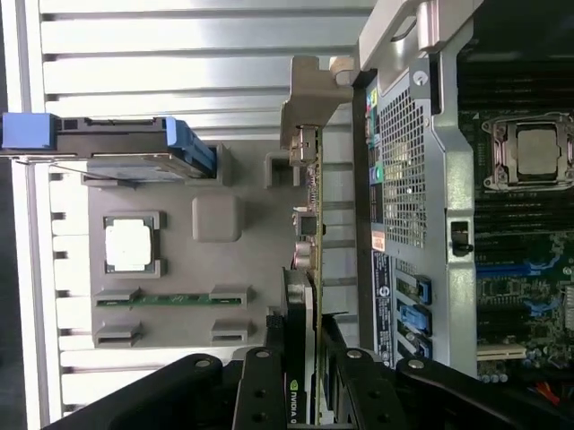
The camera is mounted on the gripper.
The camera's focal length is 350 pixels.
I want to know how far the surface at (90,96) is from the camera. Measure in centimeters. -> About 36.0 cm
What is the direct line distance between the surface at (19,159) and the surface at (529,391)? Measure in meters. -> About 0.464 m
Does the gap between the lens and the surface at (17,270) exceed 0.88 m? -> No
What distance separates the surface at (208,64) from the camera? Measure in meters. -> About 0.361 m
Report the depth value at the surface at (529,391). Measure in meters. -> About 0.337 m
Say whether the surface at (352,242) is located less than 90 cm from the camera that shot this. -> Yes
